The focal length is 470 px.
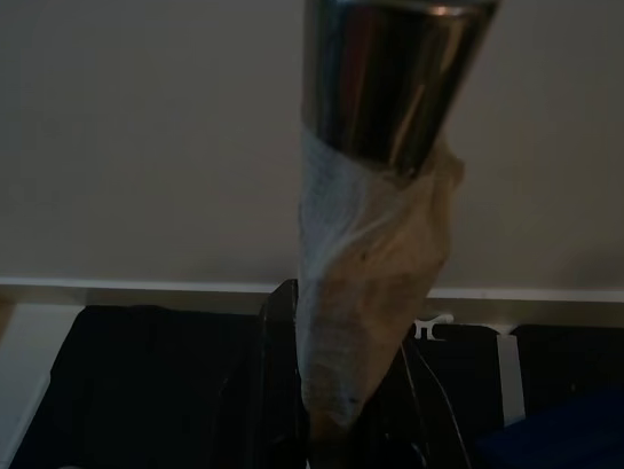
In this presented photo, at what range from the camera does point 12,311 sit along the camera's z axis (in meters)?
0.99

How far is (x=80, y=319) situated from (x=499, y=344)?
2.588 ft

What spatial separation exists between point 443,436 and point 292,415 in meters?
0.02

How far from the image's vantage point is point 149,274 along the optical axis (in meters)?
0.83

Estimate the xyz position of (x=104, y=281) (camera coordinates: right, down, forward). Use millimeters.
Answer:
(-395, 90, 875)

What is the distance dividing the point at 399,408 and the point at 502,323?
79.5 cm

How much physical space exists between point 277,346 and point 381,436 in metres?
0.02

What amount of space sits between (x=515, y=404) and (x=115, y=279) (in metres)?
0.71

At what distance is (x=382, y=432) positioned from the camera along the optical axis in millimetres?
63

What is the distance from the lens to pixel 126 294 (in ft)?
2.91

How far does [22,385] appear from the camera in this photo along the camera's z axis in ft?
2.85

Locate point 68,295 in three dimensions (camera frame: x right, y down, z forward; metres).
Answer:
(-0.492, 0.123, 0.921)

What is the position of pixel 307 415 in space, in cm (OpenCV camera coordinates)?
(-0.1, 2.5, 6.4)

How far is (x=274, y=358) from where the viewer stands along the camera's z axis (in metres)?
0.07

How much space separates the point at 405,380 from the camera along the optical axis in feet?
0.23

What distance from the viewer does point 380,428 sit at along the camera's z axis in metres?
0.06

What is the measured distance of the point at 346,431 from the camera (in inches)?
2.61
